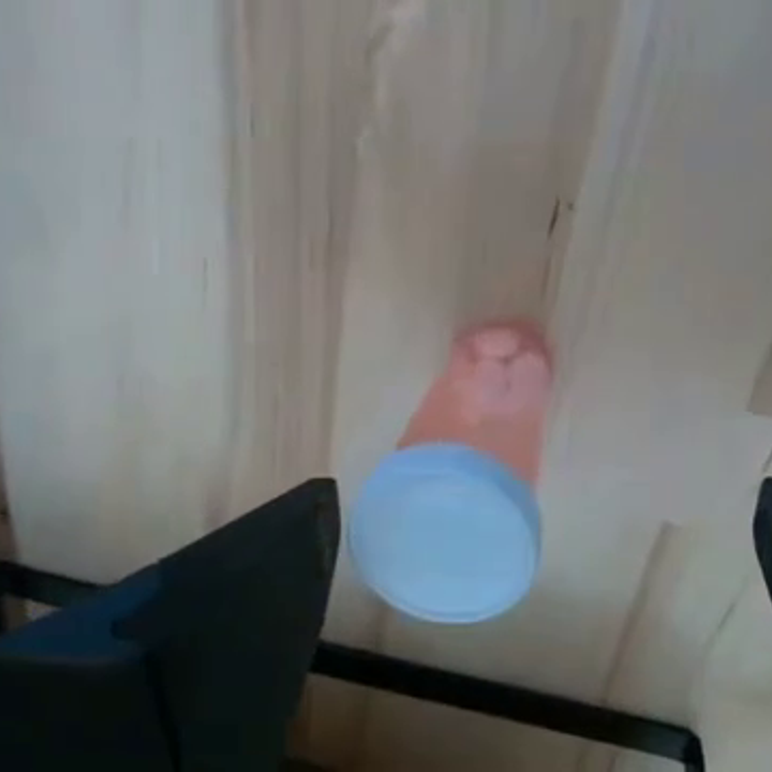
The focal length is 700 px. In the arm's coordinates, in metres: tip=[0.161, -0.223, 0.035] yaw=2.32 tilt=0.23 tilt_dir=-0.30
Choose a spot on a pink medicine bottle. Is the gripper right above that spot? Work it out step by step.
Pink medicine bottle: pixel (447, 526)
Going straight down, the gripper lands at: (539, 506)
Offset right in the picture: about -0.011 m
Offset up in the picture: about 0.007 m (measured parallel to the ground, though from here the point appears below the landing spot)
Picture right, in the arm's axes = (cos(yaw), sin(yaw)) = (cos(2.32), sin(2.32)) = (-0.681, 0.732)
Picture up, in the arm's axes = (-sin(yaw), cos(yaw)) = (-0.732, -0.681)
Move = offset right * picture right + offset up * picture up = -0.011 * (-0.681, 0.732) + 0.007 * (-0.732, -0.681) = (0.002, -0.013) m
Goal = tip + move = (0.161, -0.223) + (0.002, -0.013) = (0.163, -0.236) m
Distance to move = sqrt(0.002^2 + (-0.013)^2) = 0.013 m
Lined up (within 0.02 m)? 0.013 < 0.02, so yes
